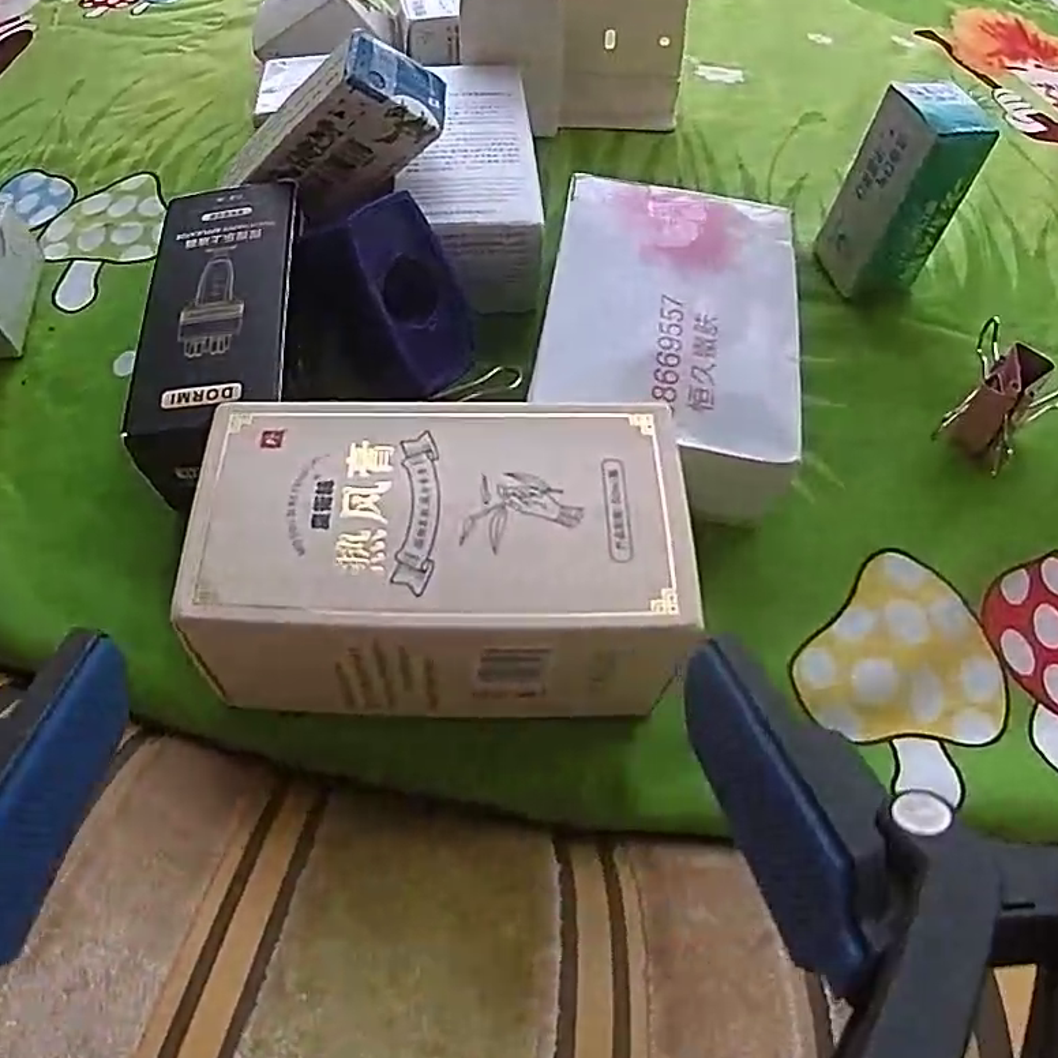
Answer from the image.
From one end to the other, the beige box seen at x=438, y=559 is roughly 9.6 cm.
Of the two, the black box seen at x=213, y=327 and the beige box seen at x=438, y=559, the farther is the black box.
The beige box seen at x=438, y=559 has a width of 6.6 cm.
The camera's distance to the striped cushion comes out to 12.2 cm.
